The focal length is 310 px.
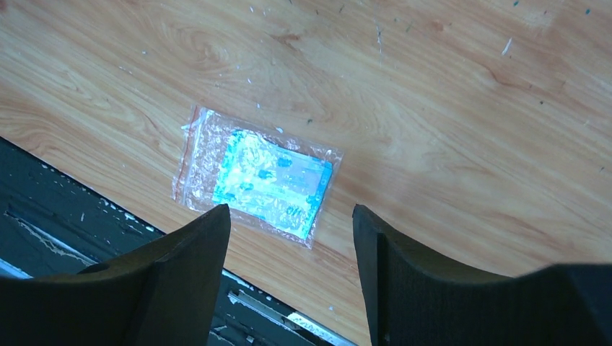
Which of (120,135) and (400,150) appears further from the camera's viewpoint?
(120,135)

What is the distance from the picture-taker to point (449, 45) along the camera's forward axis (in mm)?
225

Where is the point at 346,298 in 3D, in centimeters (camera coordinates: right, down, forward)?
(3.8, 11.3, 27.3)

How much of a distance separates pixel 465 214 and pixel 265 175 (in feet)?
0.54

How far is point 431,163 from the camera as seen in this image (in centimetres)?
24.2

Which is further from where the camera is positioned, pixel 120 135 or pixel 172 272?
pixel 120 135

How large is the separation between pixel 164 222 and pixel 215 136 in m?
0.10

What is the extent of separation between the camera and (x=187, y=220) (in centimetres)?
28.3

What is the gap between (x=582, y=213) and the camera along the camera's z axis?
0.23m

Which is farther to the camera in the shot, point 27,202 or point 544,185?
point 27,202

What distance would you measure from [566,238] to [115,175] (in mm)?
383

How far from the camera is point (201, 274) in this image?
0.350 ft

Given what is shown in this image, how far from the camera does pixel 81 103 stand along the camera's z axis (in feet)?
0.91

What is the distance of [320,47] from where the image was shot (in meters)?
0.24

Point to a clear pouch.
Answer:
(256,176)

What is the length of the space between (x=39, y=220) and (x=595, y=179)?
0.48 meters

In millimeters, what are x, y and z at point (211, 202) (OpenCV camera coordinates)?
(-81, 28, 273)

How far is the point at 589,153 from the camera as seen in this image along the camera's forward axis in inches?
8.83
